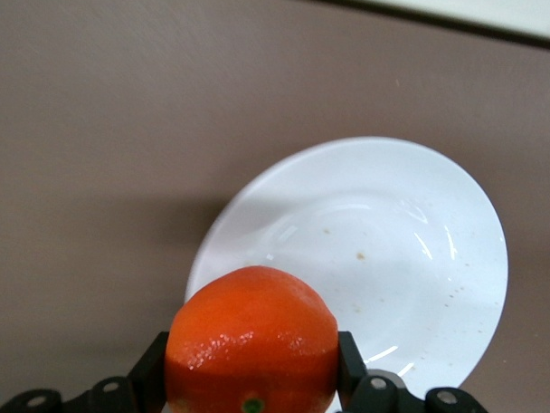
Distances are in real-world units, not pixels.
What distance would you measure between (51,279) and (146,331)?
2.77 inches

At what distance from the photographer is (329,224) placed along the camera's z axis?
243 millimetres

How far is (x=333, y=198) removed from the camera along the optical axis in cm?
23.4

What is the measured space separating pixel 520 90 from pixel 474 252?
0.406 feet

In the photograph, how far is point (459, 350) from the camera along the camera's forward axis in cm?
28.4

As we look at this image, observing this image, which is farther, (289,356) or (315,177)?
(315,177)

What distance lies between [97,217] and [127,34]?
0.110 meters

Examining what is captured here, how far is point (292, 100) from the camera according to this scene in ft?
0.745

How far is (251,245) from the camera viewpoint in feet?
0.745

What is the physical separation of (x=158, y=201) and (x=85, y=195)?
0.043 meters

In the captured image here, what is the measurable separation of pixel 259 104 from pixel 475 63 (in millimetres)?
155

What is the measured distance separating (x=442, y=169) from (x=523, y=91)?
9.1cm

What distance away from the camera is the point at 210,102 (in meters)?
0.218

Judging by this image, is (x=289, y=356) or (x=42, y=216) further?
(x=42, y=216)

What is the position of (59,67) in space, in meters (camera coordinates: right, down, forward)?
(-0.122, -0.079, 0.199)

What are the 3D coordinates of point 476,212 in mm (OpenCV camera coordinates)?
(149, 4, 257)

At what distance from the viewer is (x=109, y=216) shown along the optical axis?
0.221 metres

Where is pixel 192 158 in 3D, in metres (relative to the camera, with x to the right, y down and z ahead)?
(-0.053, -0.030, 0.223)

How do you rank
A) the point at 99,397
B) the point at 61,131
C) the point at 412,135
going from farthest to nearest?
the point at 412,135
the point at 61,131
the point at 99,397

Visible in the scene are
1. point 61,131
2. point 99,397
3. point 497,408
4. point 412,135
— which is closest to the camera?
point 99,397

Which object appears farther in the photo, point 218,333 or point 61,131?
point 61,131

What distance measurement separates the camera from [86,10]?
19.5 centimetres

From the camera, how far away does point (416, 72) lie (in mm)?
238
